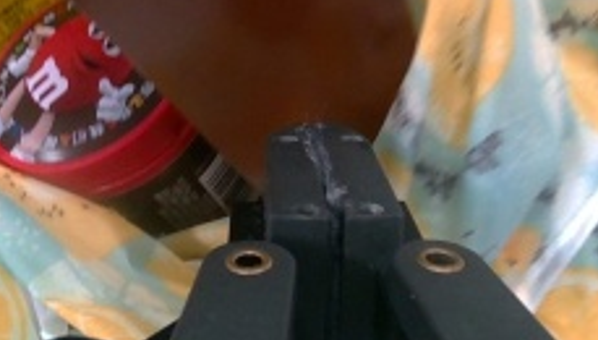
Is distance camera to the point at 3,45 smaller than 30 cm?
Yes.
Camera-to-point at 406,111 range, in centimeters?
12.9 cm.
depth of the point at 312,155
(in centimeters)
9.6 cm.
i need the depth for the point at 272,32
(in centimeters)
11.1 cm.
Is the point at 573,281 at less than 20 cm from the camera?
Yes.
